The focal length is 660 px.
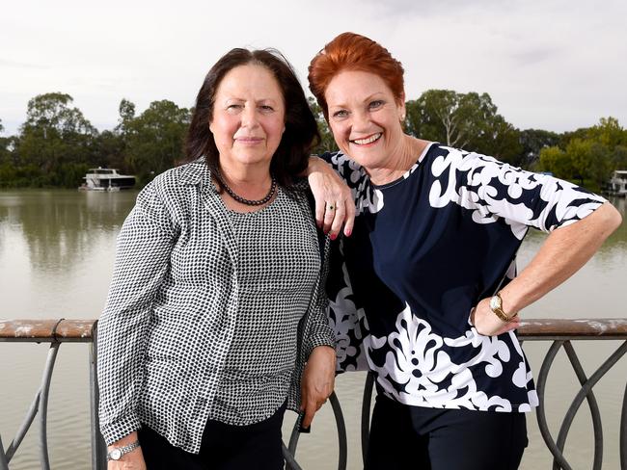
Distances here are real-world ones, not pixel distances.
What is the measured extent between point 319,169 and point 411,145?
29 centimetres

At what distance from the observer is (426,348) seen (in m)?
1.83

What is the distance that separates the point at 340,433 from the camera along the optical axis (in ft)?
7.40

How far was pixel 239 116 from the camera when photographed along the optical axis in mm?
1764

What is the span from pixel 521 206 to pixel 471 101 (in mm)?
68683

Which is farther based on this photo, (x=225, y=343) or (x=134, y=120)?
(x=134, y=120)

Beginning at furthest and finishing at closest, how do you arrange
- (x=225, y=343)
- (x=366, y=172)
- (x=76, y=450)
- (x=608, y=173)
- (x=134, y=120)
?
(x=134, y=120)
(x=608, y=173)
(x=76, y=450)
(x=366, y=172)
(x=225, y=343)

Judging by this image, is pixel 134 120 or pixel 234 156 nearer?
pixel 234 156

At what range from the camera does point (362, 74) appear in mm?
1857

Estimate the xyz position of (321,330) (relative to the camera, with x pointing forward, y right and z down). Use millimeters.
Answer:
(1941, 24, 284)

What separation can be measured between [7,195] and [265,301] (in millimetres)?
62823

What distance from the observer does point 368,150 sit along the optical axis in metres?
1.89

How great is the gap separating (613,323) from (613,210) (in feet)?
2.59

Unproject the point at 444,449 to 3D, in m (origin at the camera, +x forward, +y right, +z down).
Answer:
(1.82, 0.36, 0.60)

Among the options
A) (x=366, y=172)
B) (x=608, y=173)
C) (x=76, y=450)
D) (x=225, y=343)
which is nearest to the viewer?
(x=225, y=343)

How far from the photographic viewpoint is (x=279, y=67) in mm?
1842

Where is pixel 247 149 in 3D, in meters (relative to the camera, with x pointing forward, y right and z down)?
(1.76, -0.18, -0.23)

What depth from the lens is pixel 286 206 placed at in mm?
1855

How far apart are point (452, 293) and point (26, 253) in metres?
23.8

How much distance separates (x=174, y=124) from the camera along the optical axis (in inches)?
2778

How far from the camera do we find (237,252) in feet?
5.55

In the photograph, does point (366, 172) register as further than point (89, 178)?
No

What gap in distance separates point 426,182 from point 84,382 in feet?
29.0
